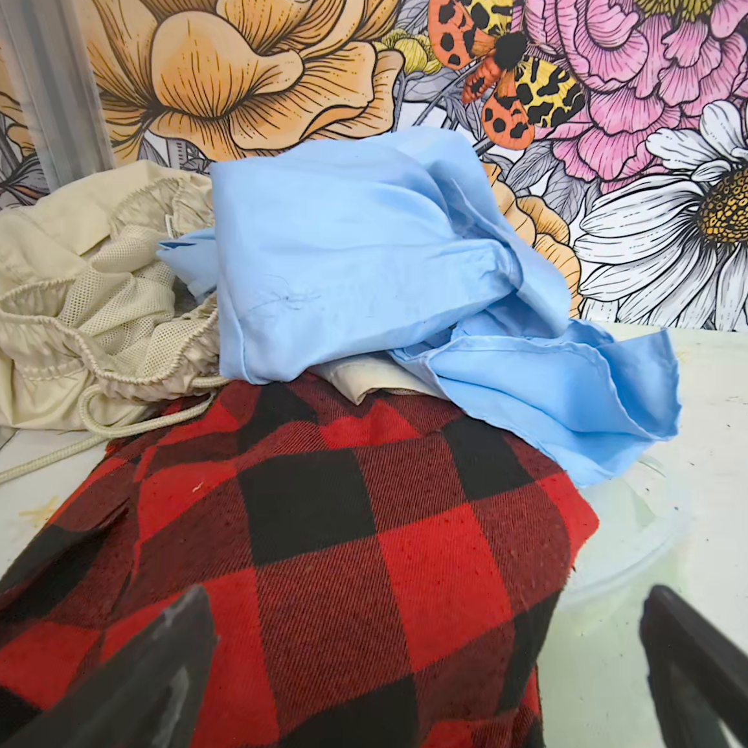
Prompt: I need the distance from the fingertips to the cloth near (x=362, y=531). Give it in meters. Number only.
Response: 0.052

